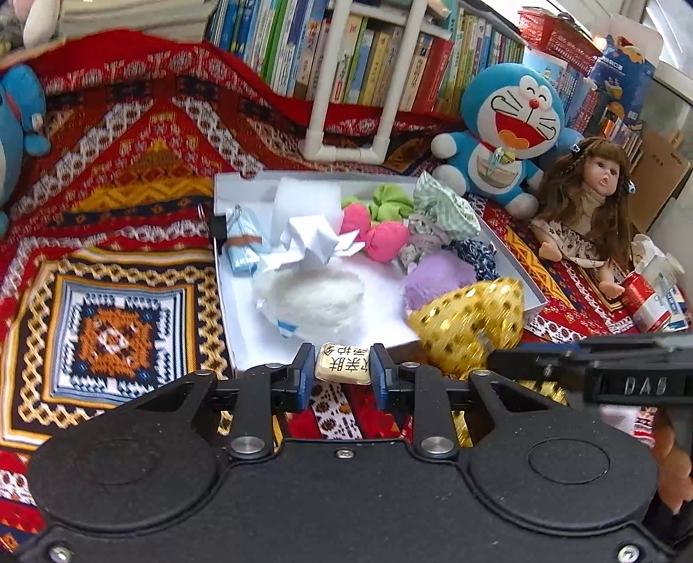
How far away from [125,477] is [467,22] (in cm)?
66.0

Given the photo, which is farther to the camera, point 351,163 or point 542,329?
point 351,163

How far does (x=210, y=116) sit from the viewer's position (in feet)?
1.140

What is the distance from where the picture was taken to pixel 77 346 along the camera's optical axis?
173 millimetres

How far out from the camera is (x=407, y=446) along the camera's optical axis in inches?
2.38

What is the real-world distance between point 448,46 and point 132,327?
0.547 m

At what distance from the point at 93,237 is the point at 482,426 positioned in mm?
346

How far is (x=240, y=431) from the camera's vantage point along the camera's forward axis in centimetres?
6.4

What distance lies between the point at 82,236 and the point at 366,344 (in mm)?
301

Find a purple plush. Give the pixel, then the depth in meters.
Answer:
[435,279], 0.267 meters

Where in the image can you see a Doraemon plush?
(510,130)

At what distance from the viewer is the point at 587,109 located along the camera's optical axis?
0.562 metres

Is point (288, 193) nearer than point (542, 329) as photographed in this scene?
Yes

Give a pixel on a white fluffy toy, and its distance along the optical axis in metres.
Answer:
(309, 296), 0.213 metres

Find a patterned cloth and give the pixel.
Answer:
[117, 341]

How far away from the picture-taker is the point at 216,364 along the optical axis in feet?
0.666

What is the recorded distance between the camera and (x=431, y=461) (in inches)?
2.18

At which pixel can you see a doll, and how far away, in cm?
[588, 203], 40.8 cm

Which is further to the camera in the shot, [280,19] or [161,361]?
[280,19]

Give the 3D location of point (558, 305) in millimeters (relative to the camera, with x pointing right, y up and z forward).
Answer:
(276, -41, 352)

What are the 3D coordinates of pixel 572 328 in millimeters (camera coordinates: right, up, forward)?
(285, -69, 327)

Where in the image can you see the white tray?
[225, 299]

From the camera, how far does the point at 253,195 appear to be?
0.332 metres
